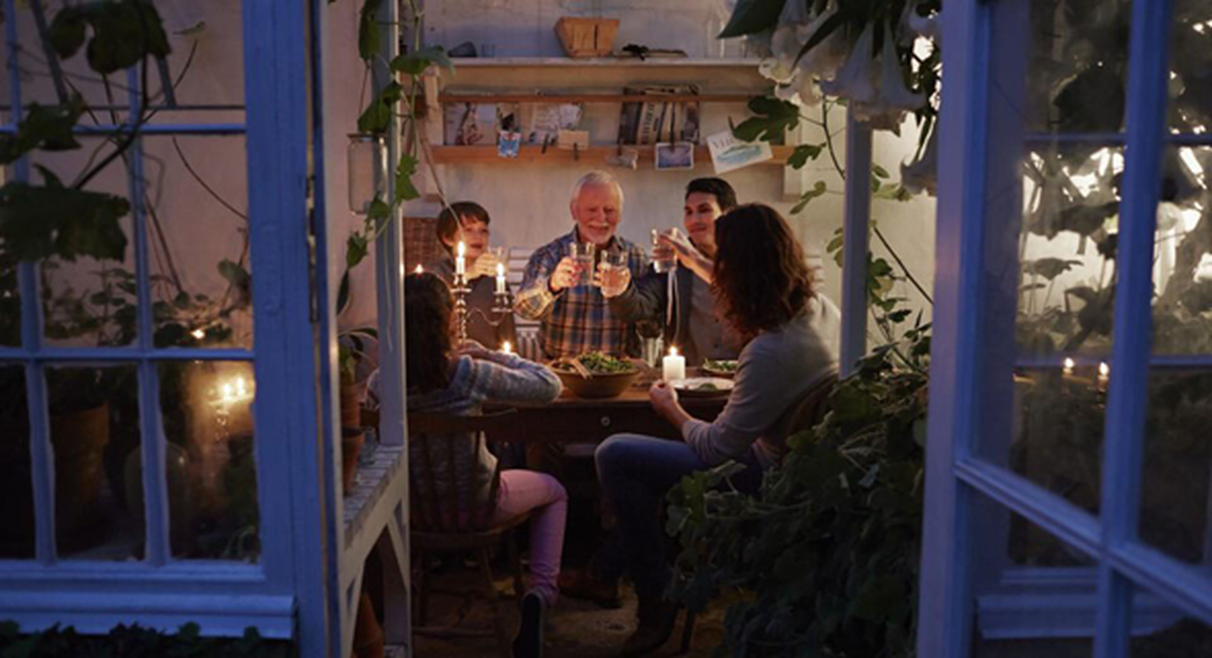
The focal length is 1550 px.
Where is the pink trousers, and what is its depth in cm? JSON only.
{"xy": [542, 523], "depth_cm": 465.4}
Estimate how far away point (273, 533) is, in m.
2.788
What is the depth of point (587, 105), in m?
6.792
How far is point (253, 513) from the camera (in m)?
2.793
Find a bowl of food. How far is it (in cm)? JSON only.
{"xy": [595, 376], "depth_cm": 467.5}
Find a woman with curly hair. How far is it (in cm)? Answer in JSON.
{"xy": [751, 408], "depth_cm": 420.3}
